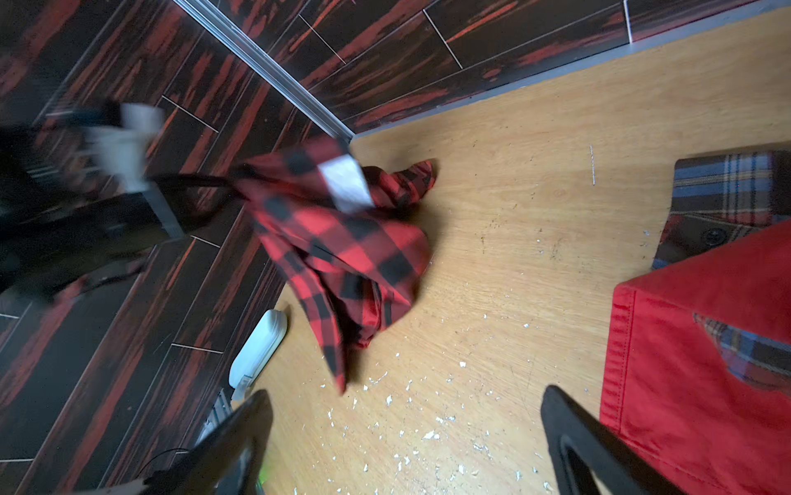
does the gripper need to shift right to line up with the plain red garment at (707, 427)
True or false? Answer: true
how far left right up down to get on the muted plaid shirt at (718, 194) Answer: It needs 25.5 cm to the right and 2.1 cm up.
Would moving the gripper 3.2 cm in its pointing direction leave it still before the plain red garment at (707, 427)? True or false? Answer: true
